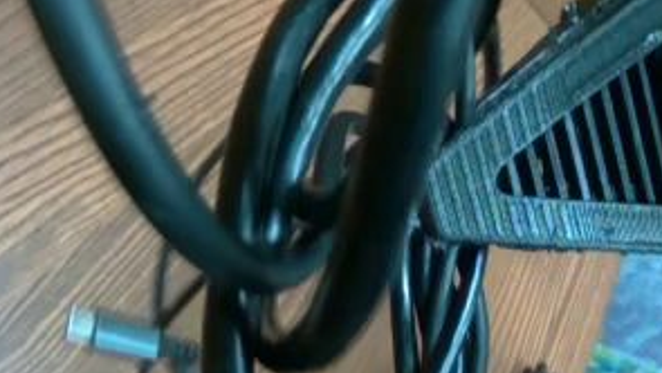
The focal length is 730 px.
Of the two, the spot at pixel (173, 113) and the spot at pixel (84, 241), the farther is the spot at pixel (173, 113).
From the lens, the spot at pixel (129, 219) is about 433mm away.
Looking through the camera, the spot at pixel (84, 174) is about 430mm away.
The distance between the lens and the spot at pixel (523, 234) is 141mm.
